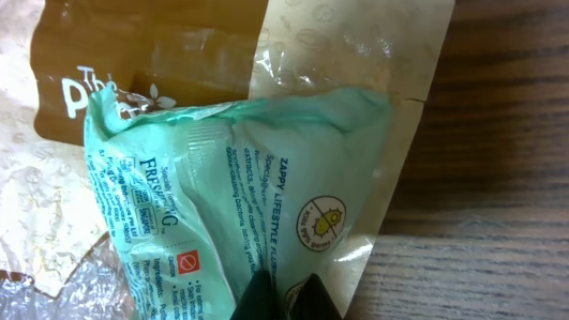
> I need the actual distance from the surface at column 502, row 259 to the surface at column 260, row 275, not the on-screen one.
0.066m.
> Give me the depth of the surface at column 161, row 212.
0.084m.
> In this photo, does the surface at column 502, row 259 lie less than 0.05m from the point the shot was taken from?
Nope.
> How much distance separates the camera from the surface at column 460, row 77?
0.082m.
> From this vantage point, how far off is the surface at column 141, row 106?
0.089m.
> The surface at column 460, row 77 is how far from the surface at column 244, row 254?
0.066m.
